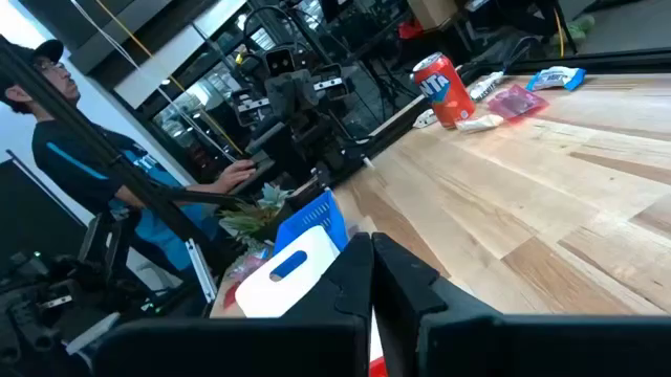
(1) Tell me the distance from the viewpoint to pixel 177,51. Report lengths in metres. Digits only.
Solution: 3.436
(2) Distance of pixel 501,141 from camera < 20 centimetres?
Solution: No.
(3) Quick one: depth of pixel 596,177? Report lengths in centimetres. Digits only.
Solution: 31.7
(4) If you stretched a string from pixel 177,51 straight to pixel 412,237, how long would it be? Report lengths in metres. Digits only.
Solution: 3.783
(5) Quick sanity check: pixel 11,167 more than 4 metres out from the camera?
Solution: No.
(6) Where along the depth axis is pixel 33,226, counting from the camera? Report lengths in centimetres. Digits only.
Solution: 188.3
